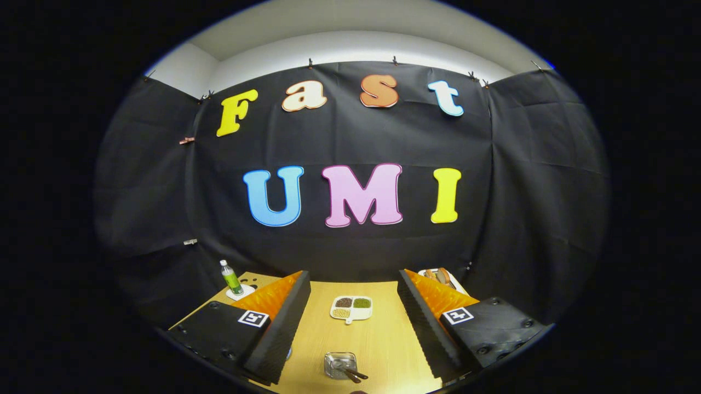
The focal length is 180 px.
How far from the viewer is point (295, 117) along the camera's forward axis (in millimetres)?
750

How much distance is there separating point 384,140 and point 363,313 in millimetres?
833

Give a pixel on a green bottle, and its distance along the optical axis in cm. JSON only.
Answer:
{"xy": [231, 278], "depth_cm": 58.9}

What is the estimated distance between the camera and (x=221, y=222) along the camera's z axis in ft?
2.713

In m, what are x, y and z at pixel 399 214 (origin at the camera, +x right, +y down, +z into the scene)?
(0.205, 0.053, 0.812)

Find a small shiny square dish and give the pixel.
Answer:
[338, 357]

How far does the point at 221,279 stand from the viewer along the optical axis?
86.5 cm

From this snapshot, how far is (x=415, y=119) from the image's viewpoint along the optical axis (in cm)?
75.1

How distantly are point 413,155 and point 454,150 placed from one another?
0.239m

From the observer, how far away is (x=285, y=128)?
757 mm

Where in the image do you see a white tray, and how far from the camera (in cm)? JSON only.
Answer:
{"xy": [438, 275], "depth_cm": 47.8}

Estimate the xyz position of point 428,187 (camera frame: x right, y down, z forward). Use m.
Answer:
(0.346, -0.088, 0.795)

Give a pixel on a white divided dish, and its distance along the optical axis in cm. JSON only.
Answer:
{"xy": [351, 308], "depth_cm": 57.8}

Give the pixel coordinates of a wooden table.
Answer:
[378,339]

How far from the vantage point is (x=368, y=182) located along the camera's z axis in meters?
0.792

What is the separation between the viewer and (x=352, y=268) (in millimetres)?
853

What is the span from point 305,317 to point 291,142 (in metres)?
0.869

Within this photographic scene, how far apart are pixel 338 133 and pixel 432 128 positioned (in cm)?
46.4

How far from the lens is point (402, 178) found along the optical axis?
78.9 centimetres

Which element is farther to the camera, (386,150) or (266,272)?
(266,272)

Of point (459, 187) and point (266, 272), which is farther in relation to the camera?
point (266, 272)
